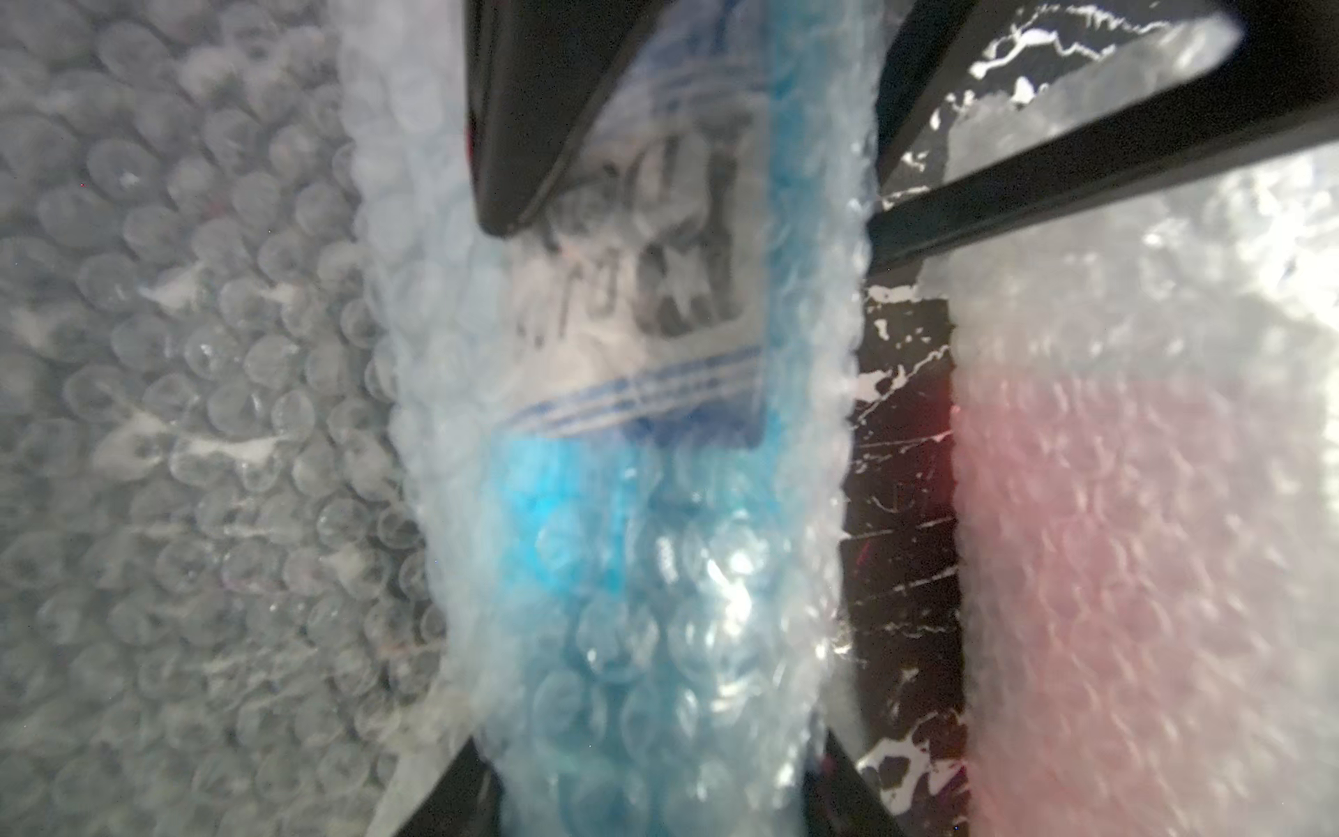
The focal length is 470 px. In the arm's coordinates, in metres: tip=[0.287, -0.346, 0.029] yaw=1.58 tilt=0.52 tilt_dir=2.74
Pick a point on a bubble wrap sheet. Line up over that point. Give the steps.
Bubble wrap sheet: pixel (1146, 344)
Going straight down, the gripper lands at: (638, 635)
Error right in the picture ≈ 0.079 m
Error up in the picture ≈ 0.060 m
Picture right, in the arm's axes = (cos(yaw), sin(yaw)) = (cos(1.58), sin(1.58)) = (-0.009, 1.000)
Picture up, in the arm's axes = (-sin(yaw), cos(yaw)) = (-1.000, -0.009)
Move = error right * picture right + error up * picture up = 0.079 * (-0.009, 1.000) + 0.060 * (-1.000, -0.009) = (-0.061, 0.078) m
Goal = tip + move = (0.287, -0.346) + (-0.061, 0.078) = (0.226, -0.268) m
Distance to move = sqrt((-0.061)^2 + 0.078^2) = 0.099 m
Lined up already (within 0.02 m)? 0.099 >= 0.02, so no
